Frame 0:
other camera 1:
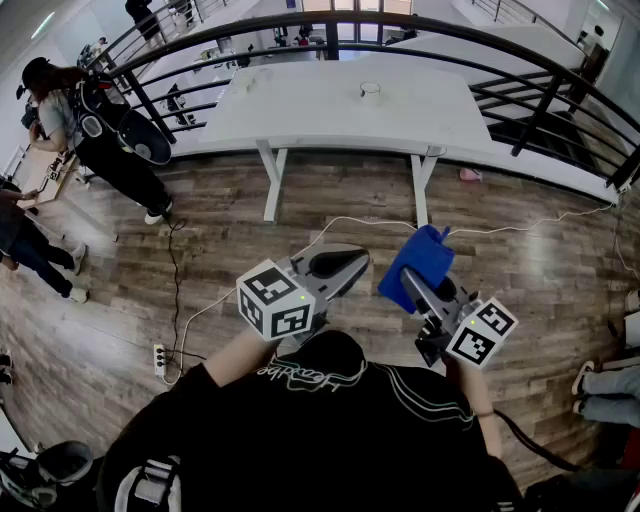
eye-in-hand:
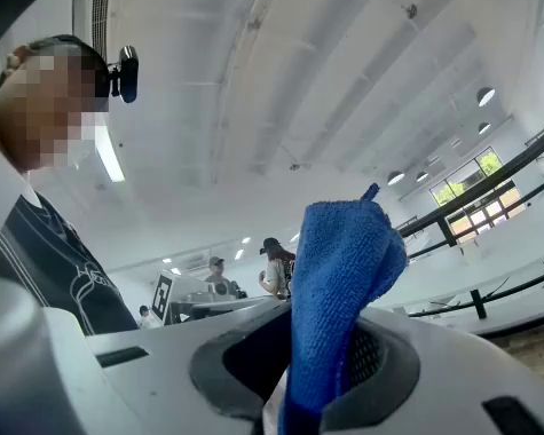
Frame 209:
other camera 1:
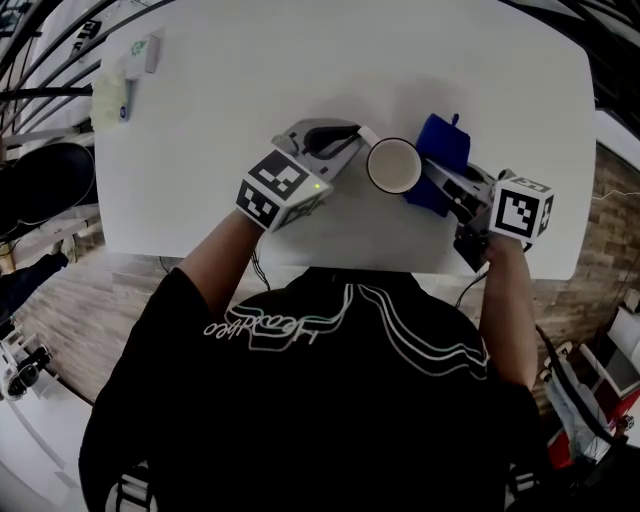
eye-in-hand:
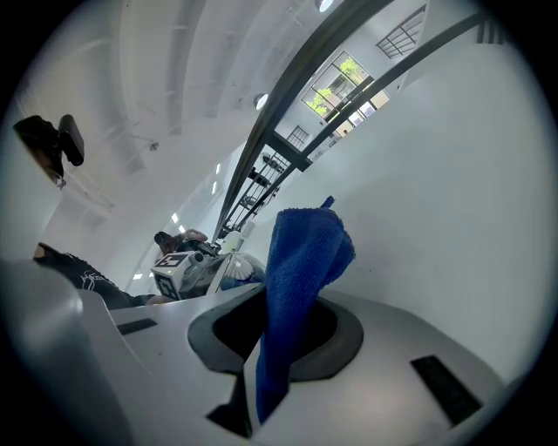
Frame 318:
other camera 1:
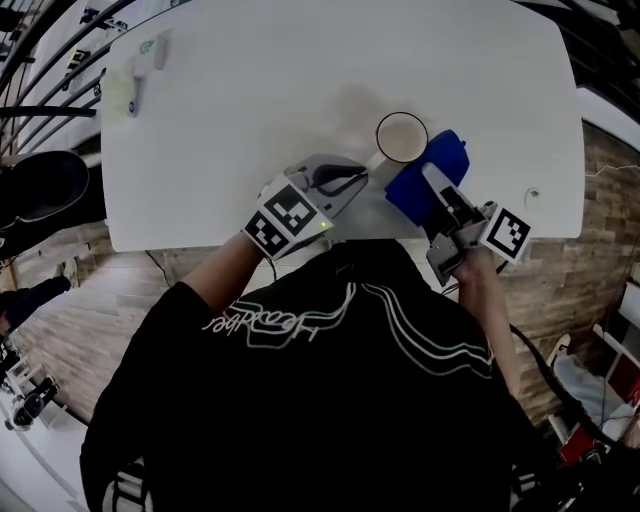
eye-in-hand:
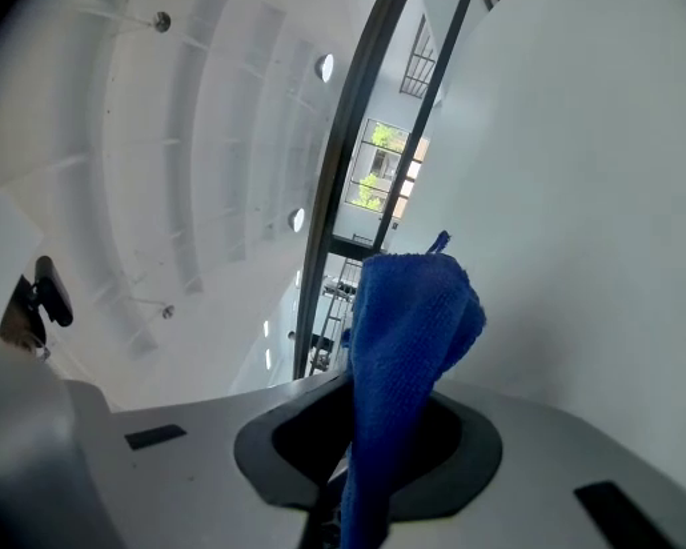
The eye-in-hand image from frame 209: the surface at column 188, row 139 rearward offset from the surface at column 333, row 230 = 2.90 m
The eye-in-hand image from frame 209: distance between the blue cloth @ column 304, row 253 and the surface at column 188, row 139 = 4.57 m
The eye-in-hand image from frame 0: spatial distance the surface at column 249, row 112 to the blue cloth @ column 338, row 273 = 3.33 m
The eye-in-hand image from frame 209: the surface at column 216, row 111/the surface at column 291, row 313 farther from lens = the surface at column 216, row 111
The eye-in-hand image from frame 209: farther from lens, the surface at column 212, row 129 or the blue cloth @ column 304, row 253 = the surface at column 212, row 129
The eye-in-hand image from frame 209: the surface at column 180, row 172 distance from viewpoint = 3.20 m
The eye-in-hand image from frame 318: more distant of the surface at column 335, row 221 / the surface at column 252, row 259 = the surface at column 252, row 259
